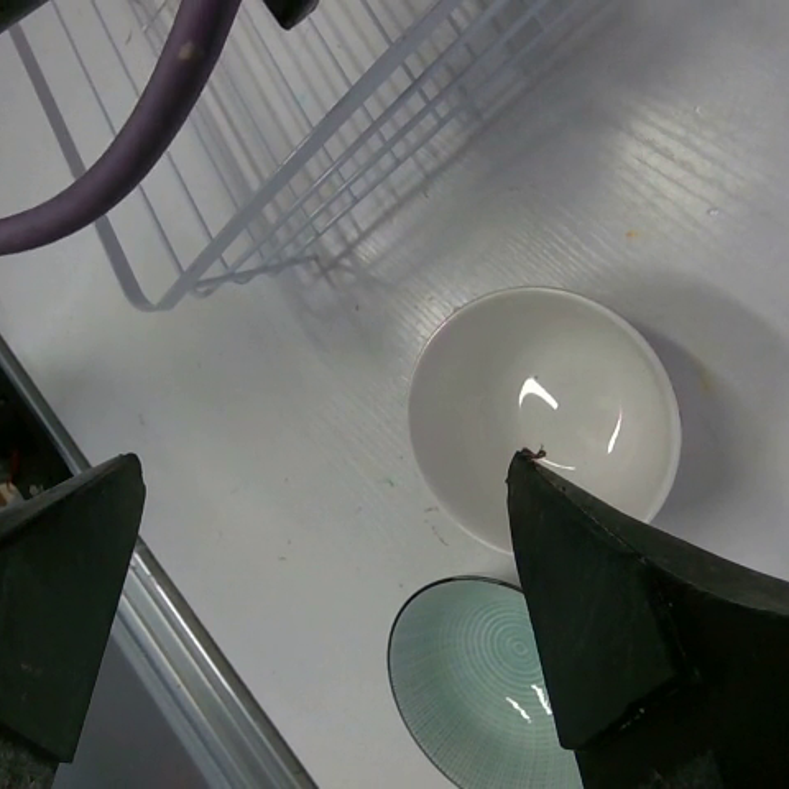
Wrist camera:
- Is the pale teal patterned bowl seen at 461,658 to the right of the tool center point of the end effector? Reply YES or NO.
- YES
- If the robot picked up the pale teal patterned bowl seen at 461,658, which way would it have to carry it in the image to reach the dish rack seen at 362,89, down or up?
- up
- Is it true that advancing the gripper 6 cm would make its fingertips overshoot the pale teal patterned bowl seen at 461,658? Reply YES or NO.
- YES
